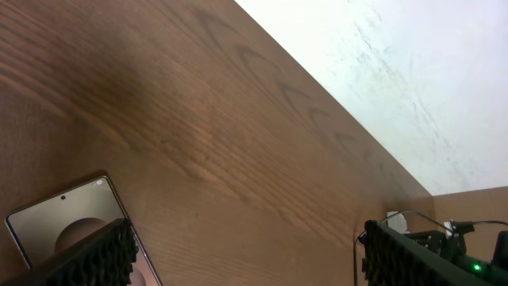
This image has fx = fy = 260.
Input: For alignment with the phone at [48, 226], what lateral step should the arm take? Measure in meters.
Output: Approximately 0.173 meters to the left.
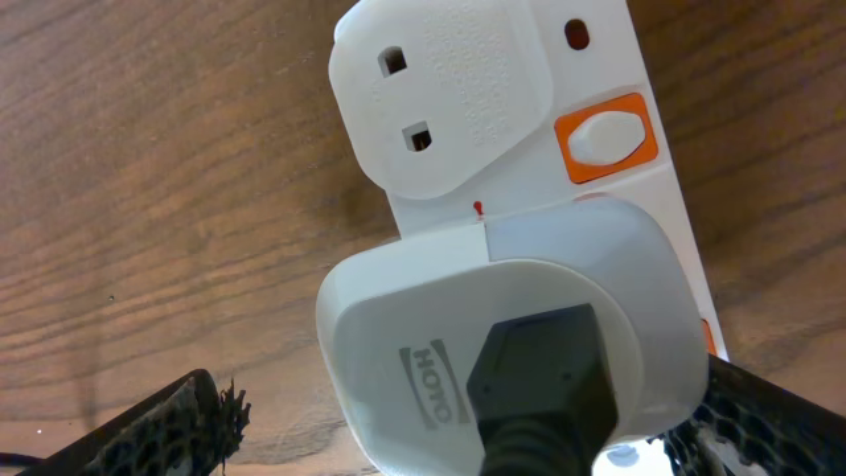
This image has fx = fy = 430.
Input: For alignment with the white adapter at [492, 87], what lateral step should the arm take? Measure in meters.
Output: Approximately 0.016 meters to the right.
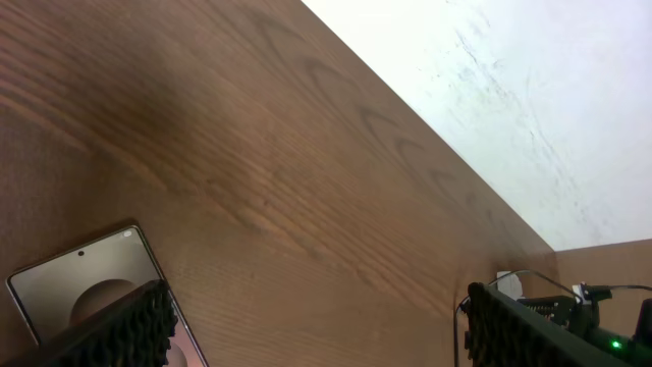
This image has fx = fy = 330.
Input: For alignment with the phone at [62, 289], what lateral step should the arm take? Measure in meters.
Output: Approximately 0.173 meters to the left.
